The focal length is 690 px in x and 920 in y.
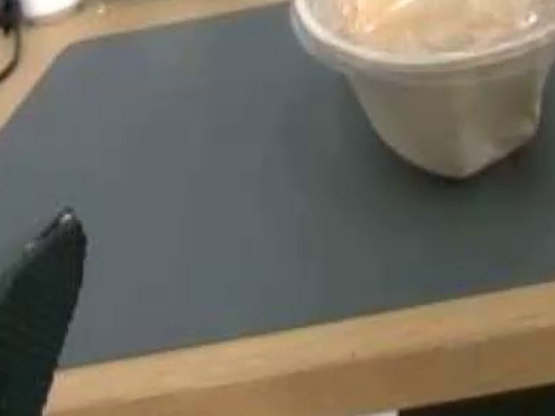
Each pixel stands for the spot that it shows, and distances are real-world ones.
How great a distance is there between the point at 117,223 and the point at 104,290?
0.051 m

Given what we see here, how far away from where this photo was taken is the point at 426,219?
1.036 feet

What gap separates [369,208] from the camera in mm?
334

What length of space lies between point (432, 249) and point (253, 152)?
139 mm

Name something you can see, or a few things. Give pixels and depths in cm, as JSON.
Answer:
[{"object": "tan lidded bowl", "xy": [449, 9], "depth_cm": 40.5}]

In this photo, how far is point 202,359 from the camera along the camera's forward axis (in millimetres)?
274

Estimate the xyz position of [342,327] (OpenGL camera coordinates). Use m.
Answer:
(0.026, -0.035, -0.271)

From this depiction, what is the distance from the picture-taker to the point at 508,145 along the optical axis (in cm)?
32.7

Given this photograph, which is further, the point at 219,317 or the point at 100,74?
the point at 100,74

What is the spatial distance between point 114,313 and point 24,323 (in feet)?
0.696

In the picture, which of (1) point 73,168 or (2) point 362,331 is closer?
(2) point 362,331

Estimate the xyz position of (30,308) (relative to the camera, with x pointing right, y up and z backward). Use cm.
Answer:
(-3.6, -1.1, -10.4)

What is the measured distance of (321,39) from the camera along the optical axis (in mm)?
321

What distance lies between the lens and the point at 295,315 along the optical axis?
0.282 m

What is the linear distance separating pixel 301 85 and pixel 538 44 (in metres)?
0.224

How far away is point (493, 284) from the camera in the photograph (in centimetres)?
27.1

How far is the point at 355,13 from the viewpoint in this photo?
402 millimetres

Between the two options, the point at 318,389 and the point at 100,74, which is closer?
the point at 318,389
